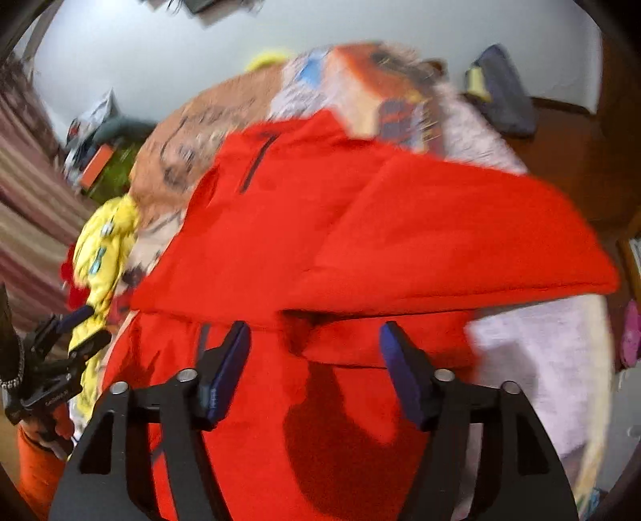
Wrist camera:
Seen from the camera, the folded sleeve @ (440, 249) lies at a depth of 0.16 m.
The depth of pixel (224, 190) is 0.32 m.
The depth of pixel (239, 79) is 0.50 m.
From the lens, pixel (293, 157) is about 0.28 m away.
A straight line from the folded sleeve @ (440, 249) to pixel (254, 421) would be 0.18 m long.
Relative to the camera, pixel (166, 81) sits at a depth of 0.95 m.
The picture puts pixel (296, 447) at a depth of 0.13 m.
From the viewpoint of this photo, pixel (254, 421) is 0.15 m away.
